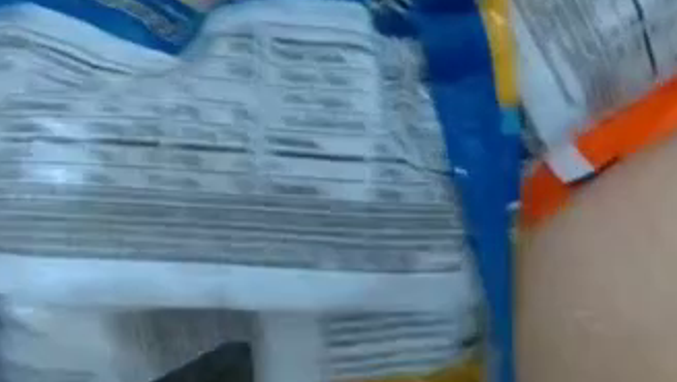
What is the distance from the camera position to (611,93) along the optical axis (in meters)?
0.16

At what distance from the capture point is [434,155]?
5.86 inches

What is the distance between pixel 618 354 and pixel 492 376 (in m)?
0.04

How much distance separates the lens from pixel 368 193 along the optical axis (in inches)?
5.71

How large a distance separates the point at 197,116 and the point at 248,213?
2.3cm

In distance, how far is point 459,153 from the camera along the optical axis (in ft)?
0.49

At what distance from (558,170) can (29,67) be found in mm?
126

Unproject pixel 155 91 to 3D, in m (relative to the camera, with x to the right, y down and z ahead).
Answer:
(-0.039, -0.021, 0.154)

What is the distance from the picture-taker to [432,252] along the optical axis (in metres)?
0.15

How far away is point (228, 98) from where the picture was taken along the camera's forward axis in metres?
0.15

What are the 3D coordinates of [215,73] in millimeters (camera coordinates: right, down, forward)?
(-25, -25, 151)

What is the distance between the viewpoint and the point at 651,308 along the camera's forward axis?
163 mm

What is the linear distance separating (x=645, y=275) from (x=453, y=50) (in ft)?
0.25

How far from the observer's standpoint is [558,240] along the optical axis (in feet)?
0.56

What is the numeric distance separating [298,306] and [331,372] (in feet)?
0.06

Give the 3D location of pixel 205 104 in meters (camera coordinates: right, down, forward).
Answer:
(-0.028, -0.018, 0.150)

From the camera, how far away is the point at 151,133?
5.94 inches
